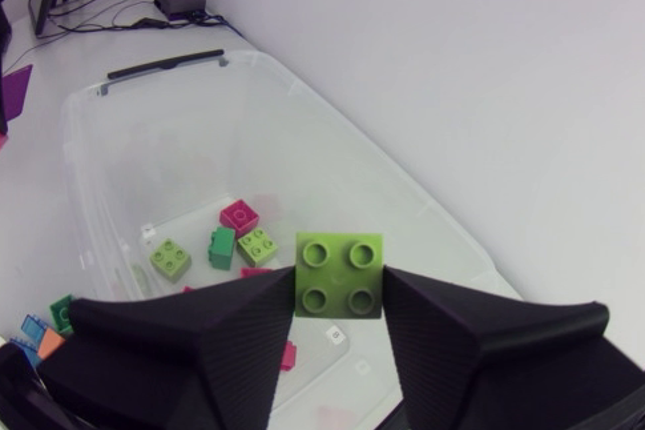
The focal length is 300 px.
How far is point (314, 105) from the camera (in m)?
0.226
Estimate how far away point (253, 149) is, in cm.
29.2
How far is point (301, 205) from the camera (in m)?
0.268
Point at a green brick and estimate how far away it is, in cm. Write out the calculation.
Pixel: (338, 274)
Edge pixels: (338, 319), (340, 233)
Span in the image = √((340 − 338)² + (319 − 233)²) = 86 px
Real span ≈ 2.9 cm
Depth = focal length × real span / span in the image = 300 × 2.9 / 86 = 10.1 cm
